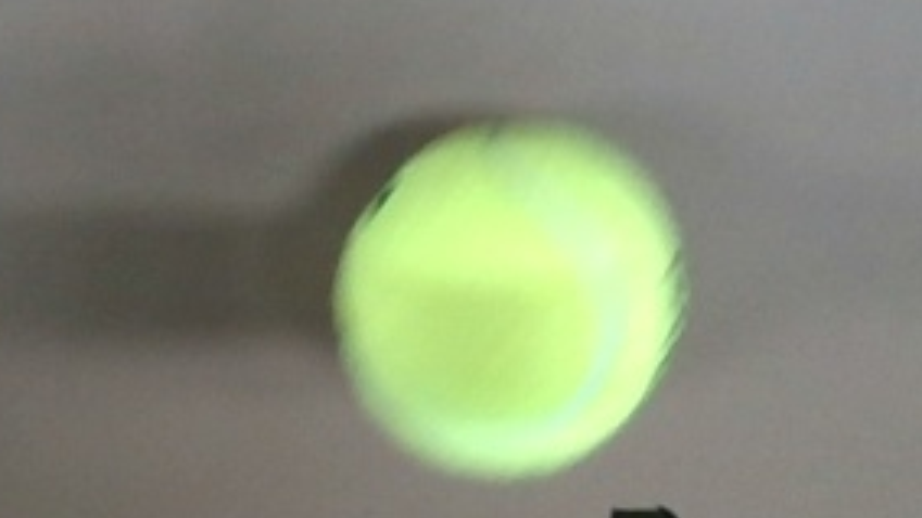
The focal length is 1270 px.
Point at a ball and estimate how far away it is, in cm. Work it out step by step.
Location: (513, 298)
Opposite edges: (391, 178), (631, 417)
Apparent size = √((631 - 391)² + (417 - 178)²) = 339 px
True size ≈ 6.4 cm
Distance from the camera = focal length × true size / apparent size = 1270 × 6.4 / 339 = 24.0 cm
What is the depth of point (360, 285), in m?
0.24
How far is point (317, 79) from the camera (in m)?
0.28
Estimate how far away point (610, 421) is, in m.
0.24
